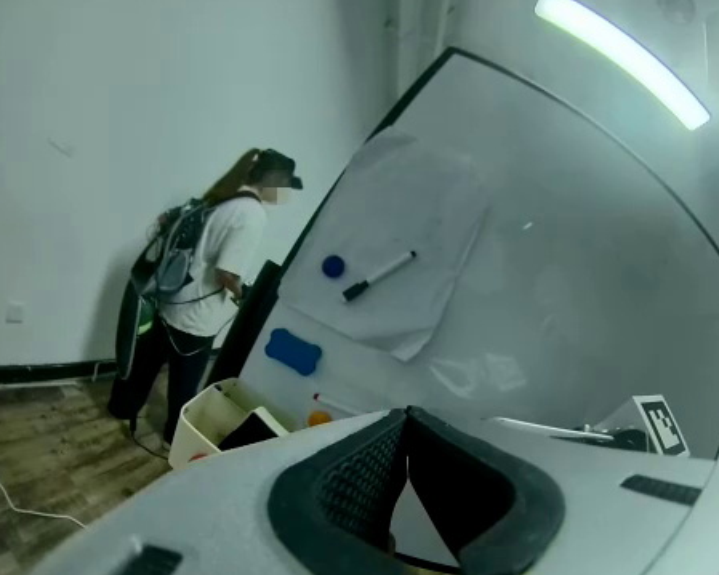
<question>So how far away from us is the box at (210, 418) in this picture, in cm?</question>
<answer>approx. 27.1 cm</answer>
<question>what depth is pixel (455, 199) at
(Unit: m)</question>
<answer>approx. 0.309 m</answer>
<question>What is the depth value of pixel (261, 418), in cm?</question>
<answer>approx. 23.6 cm</answer>
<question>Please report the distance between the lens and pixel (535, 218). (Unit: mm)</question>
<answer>approx. 304 mm</answer>
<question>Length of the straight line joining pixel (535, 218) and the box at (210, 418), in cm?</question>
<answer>approx. 53.7 cm</answer>
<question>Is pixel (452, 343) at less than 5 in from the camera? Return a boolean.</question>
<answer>false</answer>
